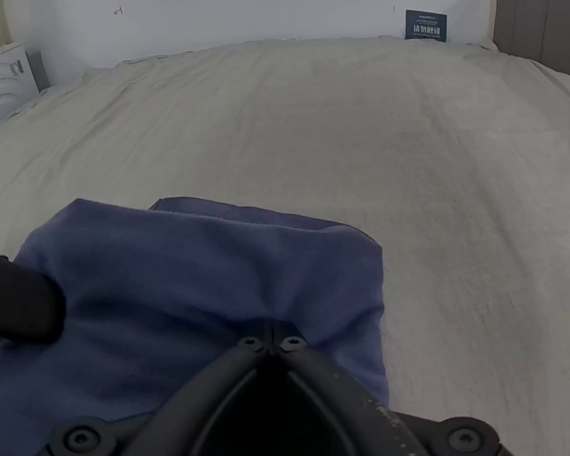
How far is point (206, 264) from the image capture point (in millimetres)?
123

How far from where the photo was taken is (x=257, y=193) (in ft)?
0.697

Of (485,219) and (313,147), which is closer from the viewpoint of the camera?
(485,219)

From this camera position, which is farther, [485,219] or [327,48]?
[327,48]

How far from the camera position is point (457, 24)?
0.761 meters

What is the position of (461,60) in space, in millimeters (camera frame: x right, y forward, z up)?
(408, 470, 371)

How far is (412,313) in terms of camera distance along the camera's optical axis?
134 mm

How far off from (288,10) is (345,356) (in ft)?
3.708

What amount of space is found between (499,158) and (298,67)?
36.5 cm

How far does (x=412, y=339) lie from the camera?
124 mm

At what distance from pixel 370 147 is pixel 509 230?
0.467ft

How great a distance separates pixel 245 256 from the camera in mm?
124

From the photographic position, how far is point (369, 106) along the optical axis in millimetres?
303

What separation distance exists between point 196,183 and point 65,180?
0.181 metres

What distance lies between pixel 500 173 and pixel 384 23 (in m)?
0.979

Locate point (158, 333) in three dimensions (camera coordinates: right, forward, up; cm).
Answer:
(-6.0, 11.7, -5.1)

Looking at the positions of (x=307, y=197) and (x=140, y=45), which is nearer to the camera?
(x=307, y=197)

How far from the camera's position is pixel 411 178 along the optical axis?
0.684 feet

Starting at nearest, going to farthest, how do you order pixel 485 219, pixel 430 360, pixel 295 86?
pixel 430 360
pixel 485 219
pixel 295 86

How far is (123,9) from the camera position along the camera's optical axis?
31.98 inches

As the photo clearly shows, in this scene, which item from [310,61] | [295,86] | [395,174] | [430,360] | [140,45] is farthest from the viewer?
[140,45]

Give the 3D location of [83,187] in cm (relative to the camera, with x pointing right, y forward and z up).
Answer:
(-21.0, 23.6, 3.8)

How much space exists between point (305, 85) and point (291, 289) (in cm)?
33.9
